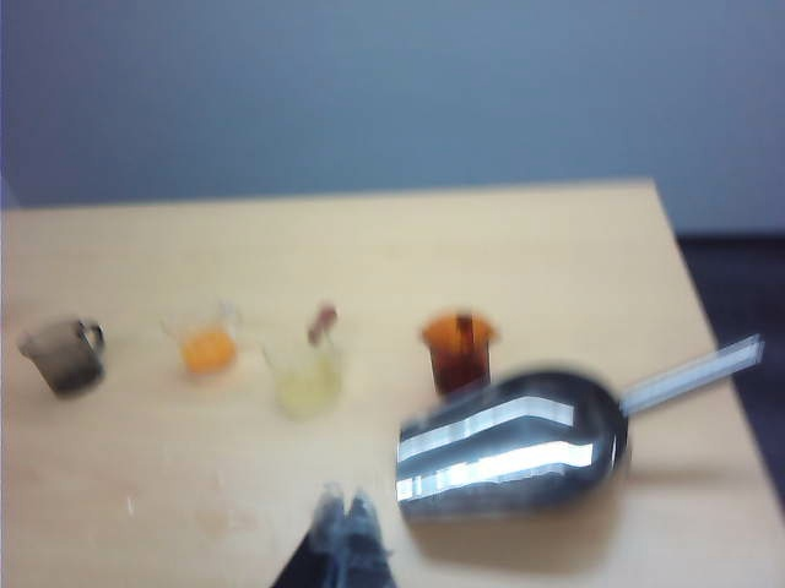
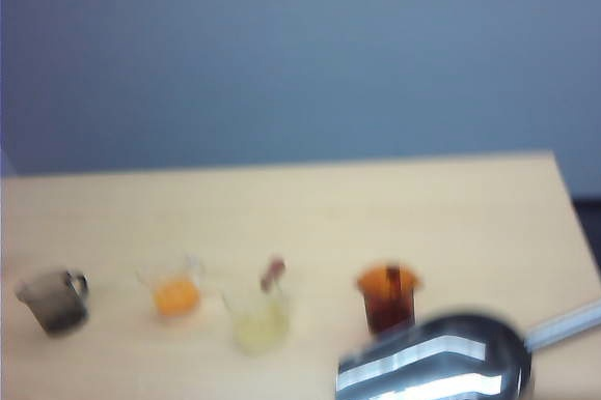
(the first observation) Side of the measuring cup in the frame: left.
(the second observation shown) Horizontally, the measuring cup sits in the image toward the left.
